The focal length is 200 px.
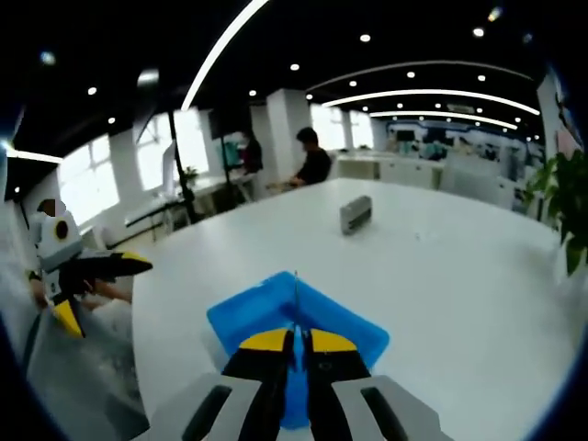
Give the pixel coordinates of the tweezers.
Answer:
(298,309)

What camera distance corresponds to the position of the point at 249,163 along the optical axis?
7.582 ft

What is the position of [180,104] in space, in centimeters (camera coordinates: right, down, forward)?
(-239.0, -267.7, 281.3)

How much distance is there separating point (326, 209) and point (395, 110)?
20.438 feet

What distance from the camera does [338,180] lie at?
1129 mm

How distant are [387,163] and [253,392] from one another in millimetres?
2797

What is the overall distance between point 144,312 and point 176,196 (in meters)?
0.578

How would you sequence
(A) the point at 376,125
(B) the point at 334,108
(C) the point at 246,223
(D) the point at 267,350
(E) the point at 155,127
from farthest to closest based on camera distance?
(A) the point at 376,125 → (B) the point at 334,108 → (E) the point at 155,127 → (C) the point at 246,223 → (D) the point at 267,350

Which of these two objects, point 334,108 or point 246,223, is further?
point 334,108

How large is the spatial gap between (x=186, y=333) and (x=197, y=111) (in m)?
4.497

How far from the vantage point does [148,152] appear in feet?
9.202

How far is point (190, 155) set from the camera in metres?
3.420

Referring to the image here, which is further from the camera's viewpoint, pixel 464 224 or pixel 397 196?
pixel 397 196

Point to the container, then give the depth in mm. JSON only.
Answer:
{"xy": [363, 333], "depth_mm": 166}

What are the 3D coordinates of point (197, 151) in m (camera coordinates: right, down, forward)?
(-2.108, -1.758, 3.474)

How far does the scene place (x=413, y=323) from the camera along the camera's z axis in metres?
0.202

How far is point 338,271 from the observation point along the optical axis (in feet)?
1.100

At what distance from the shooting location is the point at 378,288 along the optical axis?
279mm

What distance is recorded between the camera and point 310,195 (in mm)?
857
